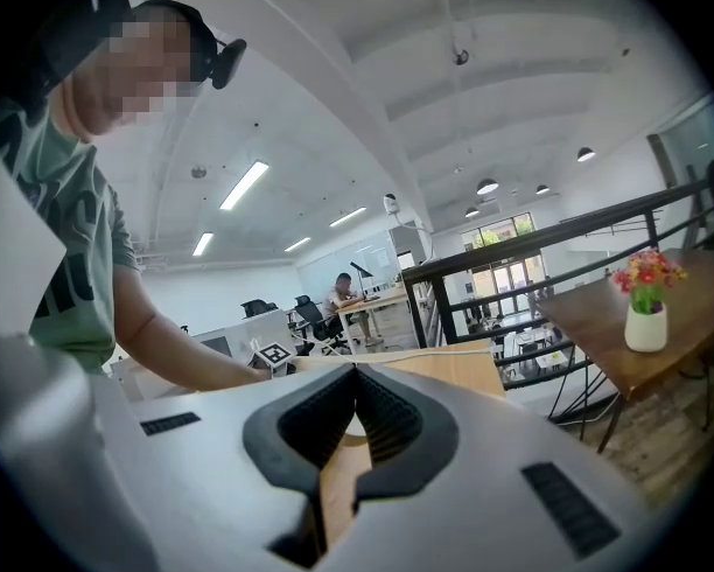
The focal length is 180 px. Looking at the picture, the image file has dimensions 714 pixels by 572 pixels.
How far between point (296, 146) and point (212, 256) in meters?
4.059

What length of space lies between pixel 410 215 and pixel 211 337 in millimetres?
5389

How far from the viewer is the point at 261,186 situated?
3318 mm

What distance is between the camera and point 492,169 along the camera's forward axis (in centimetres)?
404.0

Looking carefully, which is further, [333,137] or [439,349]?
[333,137]

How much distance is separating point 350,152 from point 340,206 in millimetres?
2369

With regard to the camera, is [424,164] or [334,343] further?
[424,164]

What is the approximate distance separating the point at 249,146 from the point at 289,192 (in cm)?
179.6

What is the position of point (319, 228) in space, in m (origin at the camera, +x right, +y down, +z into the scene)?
(-1.410, -2.141, 6.276)

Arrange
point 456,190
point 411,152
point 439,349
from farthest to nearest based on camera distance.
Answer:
point 456,190 > point 411,152 > point 439,349

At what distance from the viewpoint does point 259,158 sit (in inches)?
99.36

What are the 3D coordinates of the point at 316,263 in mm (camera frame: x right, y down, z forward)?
(-1503, -847, 6454)

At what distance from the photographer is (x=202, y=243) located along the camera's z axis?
122.60 inches

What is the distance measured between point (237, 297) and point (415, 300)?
5786 mm

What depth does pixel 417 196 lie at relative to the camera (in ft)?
9.371

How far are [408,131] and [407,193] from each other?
60.28 inches

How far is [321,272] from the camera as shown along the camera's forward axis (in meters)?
6.391

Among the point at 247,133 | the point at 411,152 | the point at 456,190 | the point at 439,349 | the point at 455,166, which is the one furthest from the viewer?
the point at 456,190

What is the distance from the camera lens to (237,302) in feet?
16.191

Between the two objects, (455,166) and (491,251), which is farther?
(455,166)

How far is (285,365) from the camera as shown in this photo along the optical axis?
0.339 metres

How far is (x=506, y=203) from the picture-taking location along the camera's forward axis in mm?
4591

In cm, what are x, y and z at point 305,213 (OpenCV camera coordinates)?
(-168.6, -235.7, 533.6)
